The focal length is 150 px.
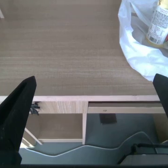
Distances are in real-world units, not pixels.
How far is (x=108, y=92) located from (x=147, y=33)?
244mm

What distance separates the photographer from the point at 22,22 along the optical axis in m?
0.522

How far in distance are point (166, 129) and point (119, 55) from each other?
2.230 feet

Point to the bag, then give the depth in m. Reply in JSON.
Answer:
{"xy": [154, 55], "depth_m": 0.356}

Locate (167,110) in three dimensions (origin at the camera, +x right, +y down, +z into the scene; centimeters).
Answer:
(6.0, 1.9, 11.0)

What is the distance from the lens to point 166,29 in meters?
0.417

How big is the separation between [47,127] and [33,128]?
4.80 inches

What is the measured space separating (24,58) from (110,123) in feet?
2.552

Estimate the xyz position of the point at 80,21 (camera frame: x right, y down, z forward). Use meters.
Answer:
(-0.012, -0.218, 0.535)

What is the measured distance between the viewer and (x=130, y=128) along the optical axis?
1.023 metres

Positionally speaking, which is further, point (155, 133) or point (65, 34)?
point (155, 133)

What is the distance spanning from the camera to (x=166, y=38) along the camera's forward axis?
0.444 meters

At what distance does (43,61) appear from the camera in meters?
0.424

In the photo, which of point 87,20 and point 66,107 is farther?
point 87,20

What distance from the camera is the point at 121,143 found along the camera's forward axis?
3.162 feet

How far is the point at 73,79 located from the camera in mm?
393

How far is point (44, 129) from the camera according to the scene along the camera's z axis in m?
0.888

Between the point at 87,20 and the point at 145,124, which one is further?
the point at 145,124
